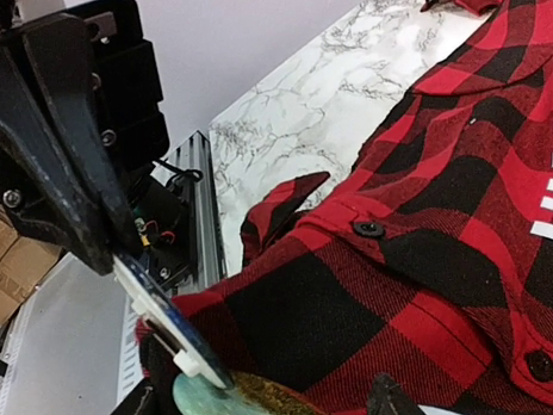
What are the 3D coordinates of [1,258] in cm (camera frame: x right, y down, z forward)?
(-54.5, 10.8, 67.9)

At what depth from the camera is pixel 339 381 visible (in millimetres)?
117

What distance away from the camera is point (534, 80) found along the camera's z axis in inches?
8.32

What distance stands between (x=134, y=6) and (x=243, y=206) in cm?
26.6

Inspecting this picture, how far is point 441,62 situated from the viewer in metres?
0.30

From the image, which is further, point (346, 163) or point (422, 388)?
point (346, 163)

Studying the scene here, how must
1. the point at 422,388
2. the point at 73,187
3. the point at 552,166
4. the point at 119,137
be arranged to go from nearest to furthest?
the point at 73,187 < the point at 422,388 < the point at 119,137 < the point at 552,166

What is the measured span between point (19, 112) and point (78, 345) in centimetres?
47.5

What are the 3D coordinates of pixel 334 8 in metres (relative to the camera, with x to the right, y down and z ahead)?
(0.091, -0.303, 0.570)

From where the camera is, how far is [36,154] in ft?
0.26

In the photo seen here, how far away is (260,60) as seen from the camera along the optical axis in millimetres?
595

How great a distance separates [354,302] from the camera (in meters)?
0.13

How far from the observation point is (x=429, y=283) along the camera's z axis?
0.13 meters

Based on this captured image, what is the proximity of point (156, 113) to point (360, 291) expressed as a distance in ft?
0.34

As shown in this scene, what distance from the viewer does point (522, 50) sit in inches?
9.07

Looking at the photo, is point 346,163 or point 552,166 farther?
point 346,163

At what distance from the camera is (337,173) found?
32.9cm

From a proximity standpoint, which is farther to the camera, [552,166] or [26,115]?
[552,166]

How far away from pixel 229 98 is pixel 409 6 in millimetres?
310

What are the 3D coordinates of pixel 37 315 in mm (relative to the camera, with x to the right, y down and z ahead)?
(-432, 202, 636)

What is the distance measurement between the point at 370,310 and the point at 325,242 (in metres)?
0.03

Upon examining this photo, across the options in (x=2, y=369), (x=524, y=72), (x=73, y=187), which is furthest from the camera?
(x=2, y=369)

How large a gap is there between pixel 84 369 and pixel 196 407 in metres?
0.43
